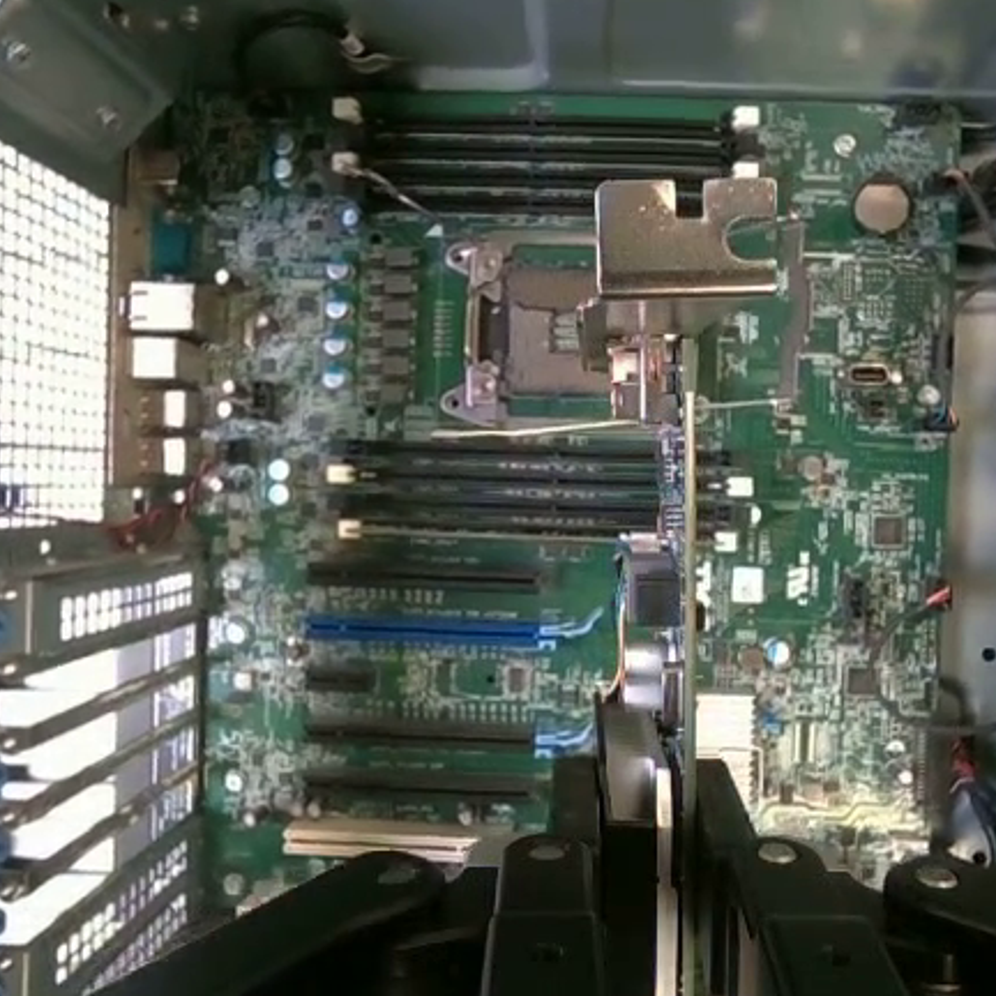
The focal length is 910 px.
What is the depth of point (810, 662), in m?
0.347
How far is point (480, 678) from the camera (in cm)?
35.1
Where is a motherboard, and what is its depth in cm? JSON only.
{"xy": [418, 471], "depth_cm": 34.7}
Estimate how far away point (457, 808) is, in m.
0.351
